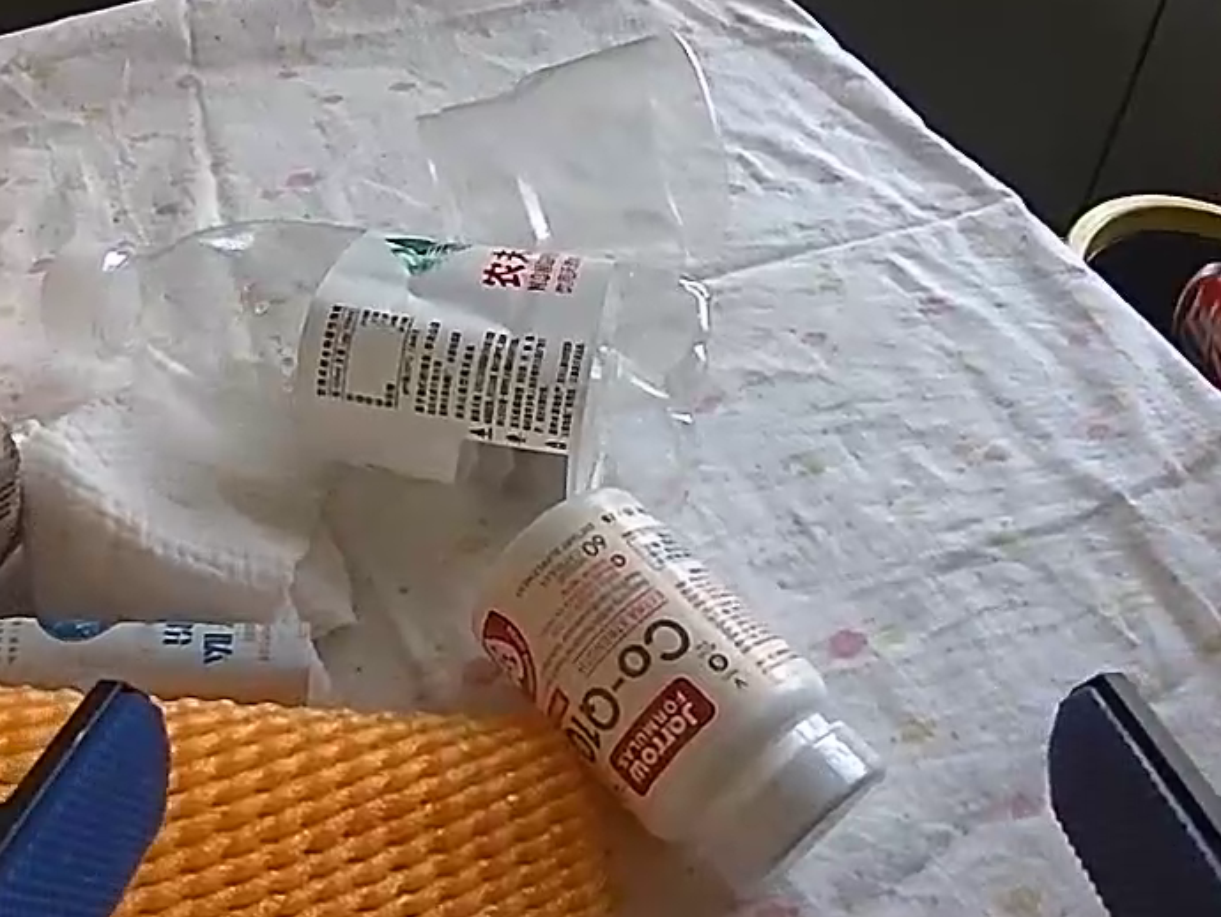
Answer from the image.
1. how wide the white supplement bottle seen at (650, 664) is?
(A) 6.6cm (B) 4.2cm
B
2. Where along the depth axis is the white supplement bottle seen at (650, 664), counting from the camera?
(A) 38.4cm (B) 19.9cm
B
